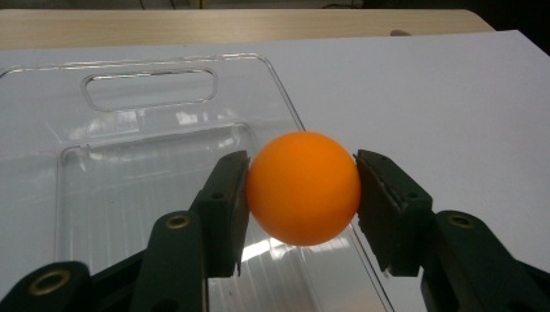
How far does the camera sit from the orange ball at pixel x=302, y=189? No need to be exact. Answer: approx. 0.08 m
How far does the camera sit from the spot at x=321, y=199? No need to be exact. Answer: approx. 0.08 m
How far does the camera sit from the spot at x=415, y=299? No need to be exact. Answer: approx. 0.21 m
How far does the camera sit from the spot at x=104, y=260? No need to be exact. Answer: approx. 0.18 m
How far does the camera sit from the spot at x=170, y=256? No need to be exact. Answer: approx. 0.06 m
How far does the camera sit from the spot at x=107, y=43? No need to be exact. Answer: approx. 0.31 m
